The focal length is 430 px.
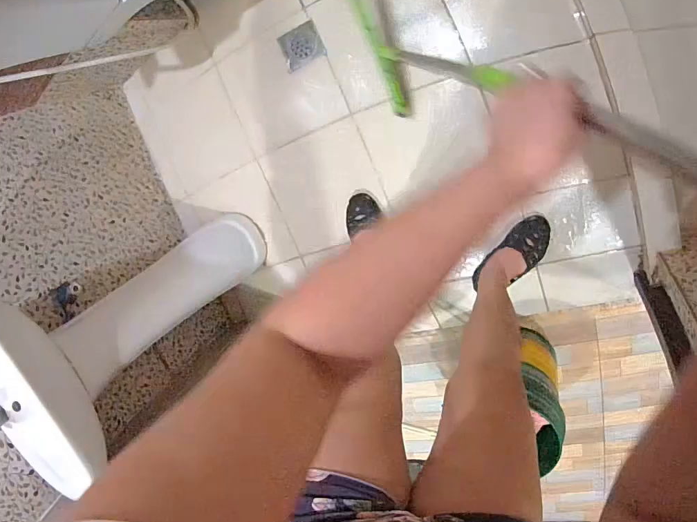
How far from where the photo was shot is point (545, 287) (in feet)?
3.178

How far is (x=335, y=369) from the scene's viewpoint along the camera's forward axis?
0.257m

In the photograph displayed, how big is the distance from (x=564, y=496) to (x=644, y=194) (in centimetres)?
114.7

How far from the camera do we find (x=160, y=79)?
1.146 metres

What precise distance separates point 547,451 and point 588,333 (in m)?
0.350

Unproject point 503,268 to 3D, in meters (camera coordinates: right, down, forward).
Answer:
(0.346, 0.011, 0.911)

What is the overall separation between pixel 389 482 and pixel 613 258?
2.456 feet

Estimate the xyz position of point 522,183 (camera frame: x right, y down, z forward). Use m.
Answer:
(0.121, -0.058, 0.279)

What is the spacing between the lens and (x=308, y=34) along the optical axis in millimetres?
935

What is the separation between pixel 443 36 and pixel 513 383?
70.0 cm

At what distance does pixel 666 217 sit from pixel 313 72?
0.858 metres

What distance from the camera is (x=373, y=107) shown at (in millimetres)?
951

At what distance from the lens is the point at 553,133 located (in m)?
0.279

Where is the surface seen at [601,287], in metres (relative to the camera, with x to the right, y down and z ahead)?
(0.616, 0.046, 0.907)

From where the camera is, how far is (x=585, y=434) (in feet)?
3.725

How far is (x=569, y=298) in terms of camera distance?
3.161 ft

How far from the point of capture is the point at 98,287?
3.400ft

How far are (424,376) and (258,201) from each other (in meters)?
0.738
